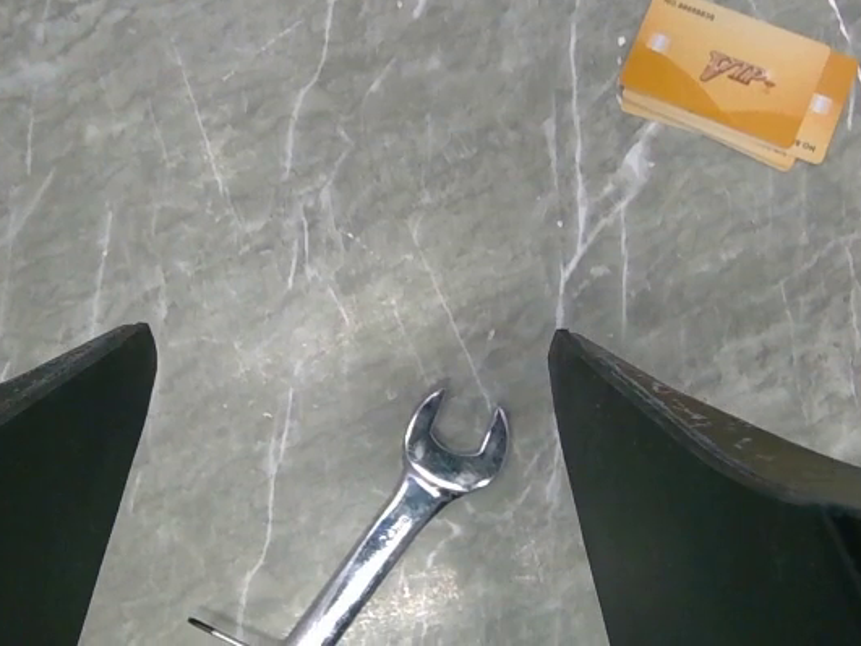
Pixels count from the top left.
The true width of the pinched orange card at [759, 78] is 5.4 centimetres.
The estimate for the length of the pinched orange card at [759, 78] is 10.0 centimetres.
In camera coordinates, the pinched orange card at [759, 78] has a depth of 32.9 centimetres.
